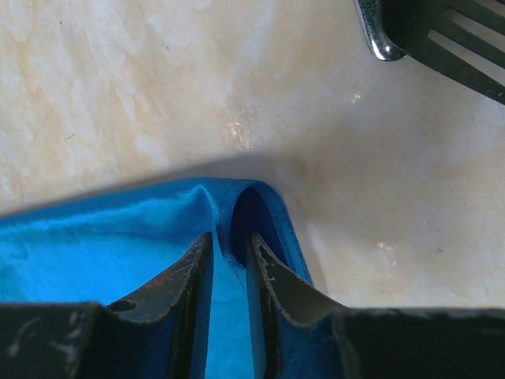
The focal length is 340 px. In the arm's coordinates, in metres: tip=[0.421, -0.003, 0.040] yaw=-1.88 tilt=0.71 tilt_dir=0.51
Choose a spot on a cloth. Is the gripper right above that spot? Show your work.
Cloth: pixel (79, 250)
Spot straight below the gripper: (232, 236)
Error right in the picture: about -0.161 m
Error up in the picture: about -0.075 m
Picture right, in the arm's axes = (cos(yaw), sin(yaw)) = (cos(-1.88), sin(-1.88)) = (-0.304, -0.953)
Picture up, in the arm's axes = (-sin(yaw), cos(yaw)) = (0.953, -0.304)
Move = error right * picture right + error up * picture up = -0.161 * (-0.304, -0.953) + (-0.075) * (0.953, -0.304) = (-0.023, 0.176) m
Target = tip + move = (0.421, -0.003) + (-0.023, 0.176) = (0.398, 0.173) m
Distance to move = sqrt((-0.023)^2 + 0.176^2) = 0.177 m
Lined up (within 0.02 m)? 0.177 >= 0.02, so no
